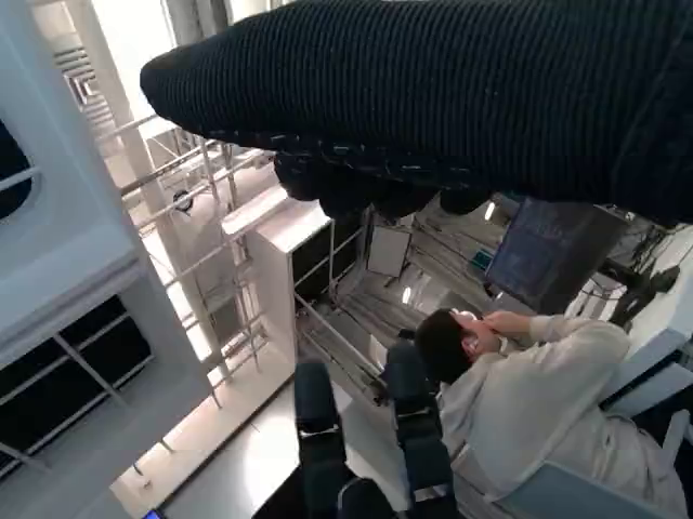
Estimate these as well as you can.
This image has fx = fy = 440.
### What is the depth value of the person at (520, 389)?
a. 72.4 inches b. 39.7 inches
b

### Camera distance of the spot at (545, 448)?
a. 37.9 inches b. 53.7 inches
a

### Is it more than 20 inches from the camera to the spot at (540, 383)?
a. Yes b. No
a

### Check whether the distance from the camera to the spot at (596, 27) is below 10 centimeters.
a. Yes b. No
a

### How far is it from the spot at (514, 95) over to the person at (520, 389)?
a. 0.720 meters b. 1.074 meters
b

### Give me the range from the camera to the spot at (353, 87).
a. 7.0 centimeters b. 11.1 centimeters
a

